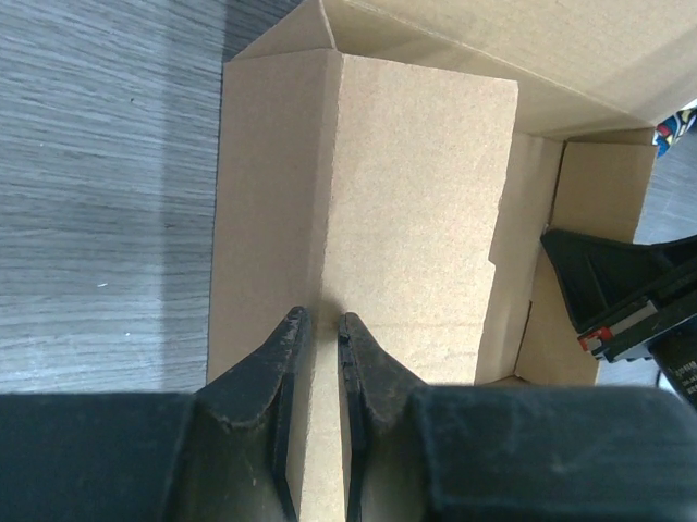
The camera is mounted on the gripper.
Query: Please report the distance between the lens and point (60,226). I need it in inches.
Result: I'd estimate 6.0 inches.
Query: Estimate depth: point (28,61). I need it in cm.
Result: 13.8 centimeters or so.
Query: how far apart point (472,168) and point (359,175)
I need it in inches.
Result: ~1.6 inches
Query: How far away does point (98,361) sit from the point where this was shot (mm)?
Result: 170 millimeters from the camera.
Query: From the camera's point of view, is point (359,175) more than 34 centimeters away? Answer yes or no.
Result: No.
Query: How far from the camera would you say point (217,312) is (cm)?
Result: That's 19.1 centimeters.
